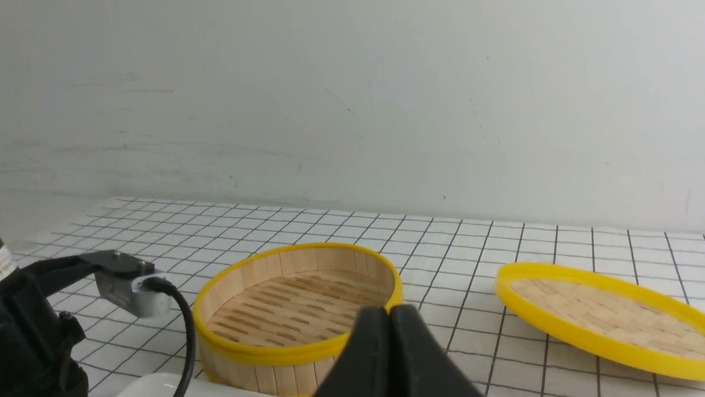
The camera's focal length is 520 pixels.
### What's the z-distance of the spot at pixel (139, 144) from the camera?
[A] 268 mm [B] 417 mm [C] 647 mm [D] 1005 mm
D

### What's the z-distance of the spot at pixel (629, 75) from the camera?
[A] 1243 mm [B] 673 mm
B

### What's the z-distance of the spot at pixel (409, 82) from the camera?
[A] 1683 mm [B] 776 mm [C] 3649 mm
B

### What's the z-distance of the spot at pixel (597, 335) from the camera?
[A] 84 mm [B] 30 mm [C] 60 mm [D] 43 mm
A

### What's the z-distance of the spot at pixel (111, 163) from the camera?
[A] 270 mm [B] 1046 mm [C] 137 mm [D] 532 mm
B

